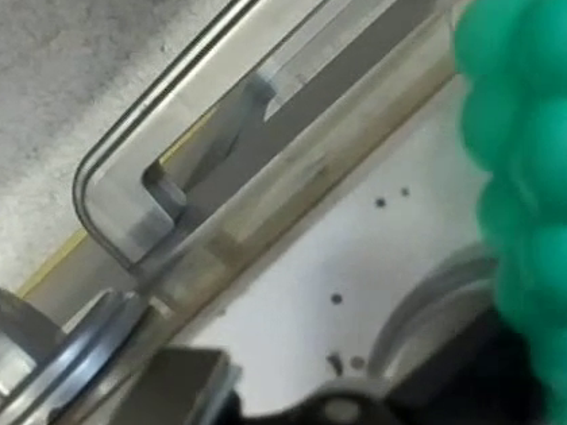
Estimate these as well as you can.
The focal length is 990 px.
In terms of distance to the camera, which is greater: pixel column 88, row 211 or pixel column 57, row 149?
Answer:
Pixel column 57, row 149.
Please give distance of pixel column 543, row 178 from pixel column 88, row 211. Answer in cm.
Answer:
22.2 centimetres.
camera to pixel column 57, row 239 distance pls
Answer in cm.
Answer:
81.0 centimetres.
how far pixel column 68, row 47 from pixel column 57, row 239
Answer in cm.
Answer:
15.3 centimetres.
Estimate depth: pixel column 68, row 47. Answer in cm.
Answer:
75.8 centimetres.
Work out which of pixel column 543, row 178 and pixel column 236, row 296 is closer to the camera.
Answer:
Pixel column 543, row 178.
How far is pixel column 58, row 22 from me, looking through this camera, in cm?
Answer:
75.3 centimetres.
